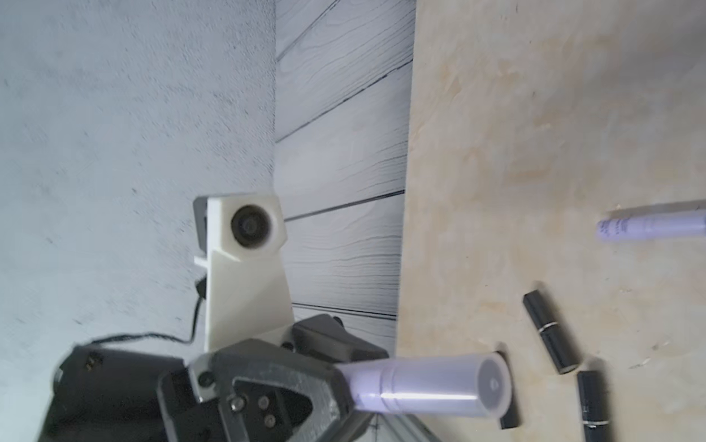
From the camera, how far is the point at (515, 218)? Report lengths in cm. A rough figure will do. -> 39
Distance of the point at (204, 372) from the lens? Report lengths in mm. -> 183
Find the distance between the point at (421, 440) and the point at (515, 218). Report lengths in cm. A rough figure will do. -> 33
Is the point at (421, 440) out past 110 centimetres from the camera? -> nope
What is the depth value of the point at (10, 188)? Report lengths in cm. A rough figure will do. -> 57
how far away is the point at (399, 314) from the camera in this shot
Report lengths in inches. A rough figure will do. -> 25
